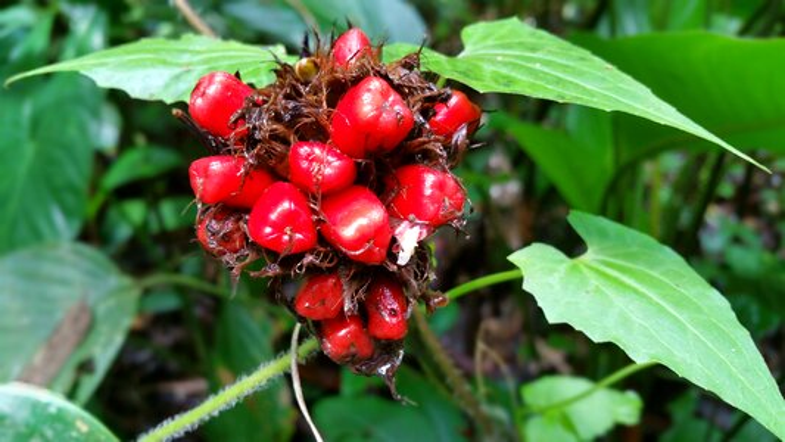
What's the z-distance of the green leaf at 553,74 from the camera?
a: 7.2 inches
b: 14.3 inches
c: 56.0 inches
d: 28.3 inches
a
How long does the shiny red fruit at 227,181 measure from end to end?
0.4 inches
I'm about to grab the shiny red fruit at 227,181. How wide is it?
0.3 inches
